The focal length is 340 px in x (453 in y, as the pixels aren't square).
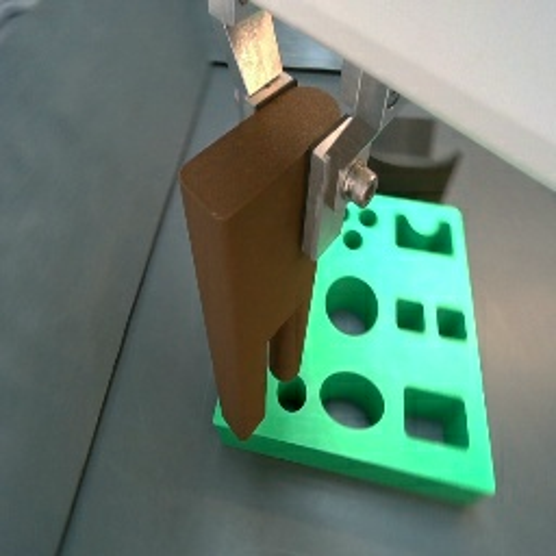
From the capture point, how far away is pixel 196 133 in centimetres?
53.6

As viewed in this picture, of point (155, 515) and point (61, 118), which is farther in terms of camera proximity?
point (61, 118)

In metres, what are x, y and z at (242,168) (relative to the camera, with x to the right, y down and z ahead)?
(-0.010, -0.028, 0.115)

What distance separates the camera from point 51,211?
1.130 ft

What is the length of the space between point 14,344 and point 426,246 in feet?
1.385

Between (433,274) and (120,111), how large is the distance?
402mm

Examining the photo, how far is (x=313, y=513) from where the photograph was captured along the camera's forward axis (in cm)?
30.5

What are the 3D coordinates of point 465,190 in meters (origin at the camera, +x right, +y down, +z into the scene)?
(0.270, -0.094, 0.469)

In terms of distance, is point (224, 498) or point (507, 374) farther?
point (507, 374)

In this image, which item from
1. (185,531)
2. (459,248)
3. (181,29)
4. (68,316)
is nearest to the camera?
(185,531)

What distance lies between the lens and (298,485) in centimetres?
31.5

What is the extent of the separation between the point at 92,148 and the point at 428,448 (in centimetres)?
41.9

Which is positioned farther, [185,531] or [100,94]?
[100,94]

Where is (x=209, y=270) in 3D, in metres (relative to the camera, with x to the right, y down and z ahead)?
(-0.024, -0.003, 0.130)

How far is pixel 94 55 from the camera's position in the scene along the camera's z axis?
0.417 metres

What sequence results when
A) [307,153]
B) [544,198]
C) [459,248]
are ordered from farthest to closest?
[544,198]
[459,248]
[307,153]

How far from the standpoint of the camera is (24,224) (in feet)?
1.063

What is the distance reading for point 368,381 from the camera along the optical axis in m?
0.308

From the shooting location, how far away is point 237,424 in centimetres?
20.7

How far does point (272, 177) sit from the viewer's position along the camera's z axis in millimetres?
114

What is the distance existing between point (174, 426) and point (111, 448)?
63 millimetres

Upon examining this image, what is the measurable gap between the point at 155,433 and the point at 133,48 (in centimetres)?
38.6

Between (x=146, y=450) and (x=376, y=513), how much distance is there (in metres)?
0.222
